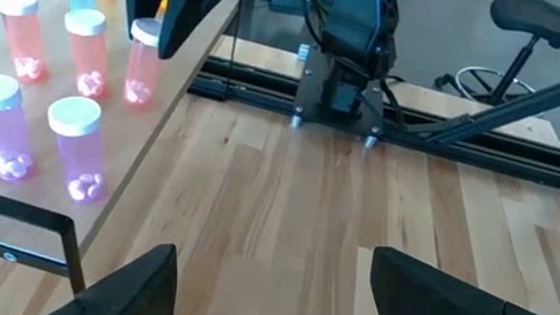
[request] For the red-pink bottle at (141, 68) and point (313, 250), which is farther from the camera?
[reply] point (313, 250)
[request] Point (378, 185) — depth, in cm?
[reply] 55.5
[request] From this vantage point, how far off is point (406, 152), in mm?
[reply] 619
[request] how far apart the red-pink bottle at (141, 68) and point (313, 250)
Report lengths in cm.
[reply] 25.5
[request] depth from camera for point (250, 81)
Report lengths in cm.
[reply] 65.8
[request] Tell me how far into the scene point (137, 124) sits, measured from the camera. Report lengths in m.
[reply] 0.317
